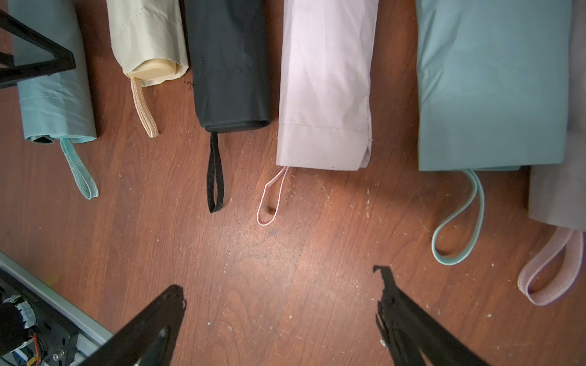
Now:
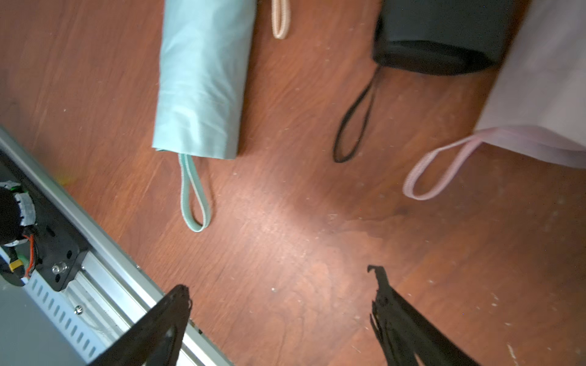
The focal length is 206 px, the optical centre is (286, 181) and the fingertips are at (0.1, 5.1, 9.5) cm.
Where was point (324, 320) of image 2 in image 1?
[250, 337]
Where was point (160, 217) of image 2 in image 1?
[119, 290]
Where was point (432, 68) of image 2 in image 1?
[245, 129]
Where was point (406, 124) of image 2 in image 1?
[253, 168]
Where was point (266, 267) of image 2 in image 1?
[199, 306]
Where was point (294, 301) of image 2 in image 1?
[226, 329]
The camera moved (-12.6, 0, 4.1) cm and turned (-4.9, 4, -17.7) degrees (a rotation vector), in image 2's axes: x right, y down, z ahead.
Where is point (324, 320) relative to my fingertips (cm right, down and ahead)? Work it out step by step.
Match in image 1: (250, 337)
Lens distortion: small
With the camera's turn undone = (250, 337) rotated by (4.9, -4, 17.7) degrees = (196, 295)
Shift in x = 196 − 324 = -128 px
Pixels from centre = 196 − 286 = -90 px
Depth = (focal length × move right − pixels from centre × move ahead) ÷ shift = (206 × (-12.6) − (-90) × 4.1) ÷ (-128) = (-2595.6 − (-369)) ÷ (-128) = -2226.6 ÷ (-128) = 17.4 cm
Right of the camera ≈ 3.3 cm
Down from the camera ≈ 11.0 cm
Offset = (right, down, depth) − fingertips = (3.3, 11.0, 17.4) − (0.1, 5.1, 9.5) = (3.2, 5.9, 7.9) cm
If I closed now, would that point be between the fingertips? no
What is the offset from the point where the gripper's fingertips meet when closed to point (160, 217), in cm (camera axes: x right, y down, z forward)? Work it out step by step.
Match in image 1: (119, 290)
Lens distortion: small
With the camera's turn undone = (119, 290) rotated by (4.9, -4, 17.7) degrees = (75, 216)
Shift in x = 75 − 160 = -85 px
Pixels from centre = 75 − 286 = -211 px
Depth = (focal length × move right − pixels from centre × move ahead) ÷ shift = (206 × (-12.6) − (-211) × 4.1) ÷ (-85) = (-2595.6 − (-865.1)) ÷ (-85) = -1730.5 ÷ (-85) = 20.4 cm
Right of the camera ≈ -12.5 cm
Down from the camera ≈ 3.4 cm
Offset = (right, down, depth) − fingertips = (-12.5, 3.4, 20.4) − (0.1, 5.1, 9.5) = (-12.6, -1.7, 10.9) cm
If I closed now, would that point be between the fingertips? no
